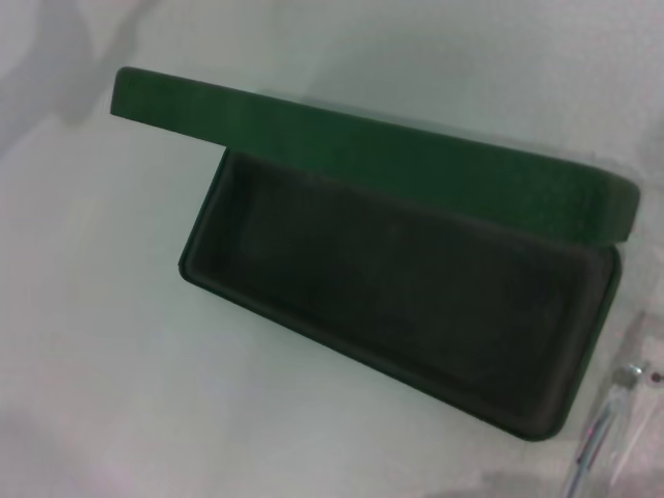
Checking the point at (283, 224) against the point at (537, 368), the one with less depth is the point at (537, 368).
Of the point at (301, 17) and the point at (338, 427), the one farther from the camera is the point at (301, 17).
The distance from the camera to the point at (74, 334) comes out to 30.8 cm.
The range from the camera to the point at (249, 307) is 25.0 cm.
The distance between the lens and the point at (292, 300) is 24.3 cm.
